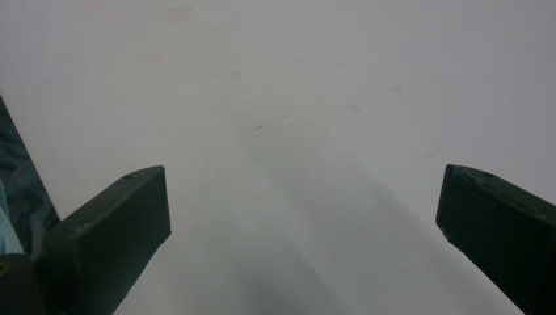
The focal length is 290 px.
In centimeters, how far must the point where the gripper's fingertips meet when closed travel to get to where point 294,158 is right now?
5.2

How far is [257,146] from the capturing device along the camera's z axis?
0.165 meters

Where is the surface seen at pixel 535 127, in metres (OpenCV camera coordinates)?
(0.160, -0.018, 0.175)

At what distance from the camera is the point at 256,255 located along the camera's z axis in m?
0.139

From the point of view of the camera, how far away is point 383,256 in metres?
0.142

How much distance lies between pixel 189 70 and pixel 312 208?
0.389 feet

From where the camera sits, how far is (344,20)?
212 mm

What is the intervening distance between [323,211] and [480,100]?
0.131 m

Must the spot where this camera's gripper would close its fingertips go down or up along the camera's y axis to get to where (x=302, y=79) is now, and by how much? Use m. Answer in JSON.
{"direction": "up", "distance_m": 0.058}

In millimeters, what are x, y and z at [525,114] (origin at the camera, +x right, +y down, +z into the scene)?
(157, -27, 179)

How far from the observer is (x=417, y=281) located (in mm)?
138

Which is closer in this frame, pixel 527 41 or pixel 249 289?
pixel 249 289

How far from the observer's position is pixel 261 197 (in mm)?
152

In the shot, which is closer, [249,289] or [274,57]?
[249,289]

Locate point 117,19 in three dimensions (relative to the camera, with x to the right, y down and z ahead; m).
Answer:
(-0.115, -0.099, 0.202)

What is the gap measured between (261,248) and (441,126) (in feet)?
0.433

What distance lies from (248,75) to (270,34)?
40 mm

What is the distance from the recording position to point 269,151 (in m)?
0.164

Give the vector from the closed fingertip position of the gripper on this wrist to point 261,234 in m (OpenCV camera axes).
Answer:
(-0.017, 0.032, 0.031)

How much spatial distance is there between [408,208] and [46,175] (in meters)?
0.195

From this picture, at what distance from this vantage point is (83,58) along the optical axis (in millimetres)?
186

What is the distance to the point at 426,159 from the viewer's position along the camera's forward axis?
0.167 metres

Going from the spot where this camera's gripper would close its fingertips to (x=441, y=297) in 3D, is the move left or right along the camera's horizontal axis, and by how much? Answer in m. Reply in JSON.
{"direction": "right", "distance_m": 0.069}

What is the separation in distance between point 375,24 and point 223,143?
14.6 cm
